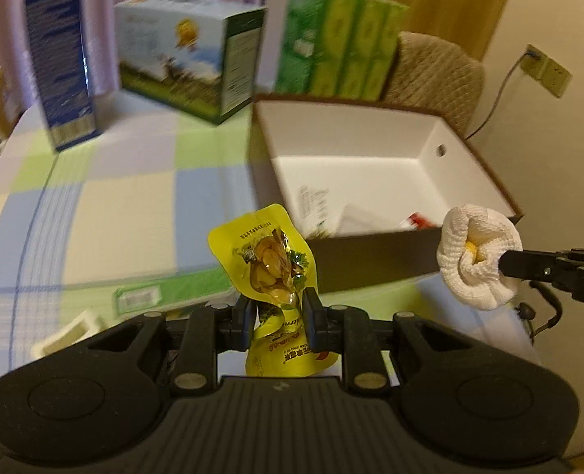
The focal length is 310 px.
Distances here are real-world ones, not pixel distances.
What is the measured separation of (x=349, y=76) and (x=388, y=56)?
12.4 centimetres

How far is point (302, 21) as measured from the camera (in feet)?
1.379

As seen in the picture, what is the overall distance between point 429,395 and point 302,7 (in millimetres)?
539

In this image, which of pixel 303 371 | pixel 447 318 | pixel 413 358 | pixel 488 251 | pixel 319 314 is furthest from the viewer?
pixel 447 318

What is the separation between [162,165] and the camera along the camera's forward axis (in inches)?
17.01

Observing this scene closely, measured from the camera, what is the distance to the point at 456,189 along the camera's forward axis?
1.570 feet

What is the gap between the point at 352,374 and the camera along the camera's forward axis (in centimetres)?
6.6

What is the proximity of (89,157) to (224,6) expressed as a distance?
338mm

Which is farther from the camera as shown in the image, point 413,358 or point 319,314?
point 319,314

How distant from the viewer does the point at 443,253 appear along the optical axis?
20.8cm

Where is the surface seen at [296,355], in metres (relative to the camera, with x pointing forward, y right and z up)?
(0.138, 0.002, -0.056)

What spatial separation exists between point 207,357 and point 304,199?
1.136 feet

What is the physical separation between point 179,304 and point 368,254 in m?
0.186

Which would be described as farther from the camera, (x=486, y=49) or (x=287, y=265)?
(x=486, y=49)

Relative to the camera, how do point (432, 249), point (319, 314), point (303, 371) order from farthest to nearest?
point (432, 249)
point (303, 371)
point (319, 314)

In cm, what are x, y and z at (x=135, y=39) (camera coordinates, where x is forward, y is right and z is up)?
(43.1, -29.2, 36.6)

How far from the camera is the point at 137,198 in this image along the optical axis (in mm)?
386

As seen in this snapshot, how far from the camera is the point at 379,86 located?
0.626 meters

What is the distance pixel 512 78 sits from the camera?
2.199 feet

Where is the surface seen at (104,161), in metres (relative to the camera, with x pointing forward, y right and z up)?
(0.413, -0.298, 0.117)

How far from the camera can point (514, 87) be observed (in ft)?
2.209

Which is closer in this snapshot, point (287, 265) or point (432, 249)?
point (287, 265)

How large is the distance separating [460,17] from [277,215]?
897 millimetres
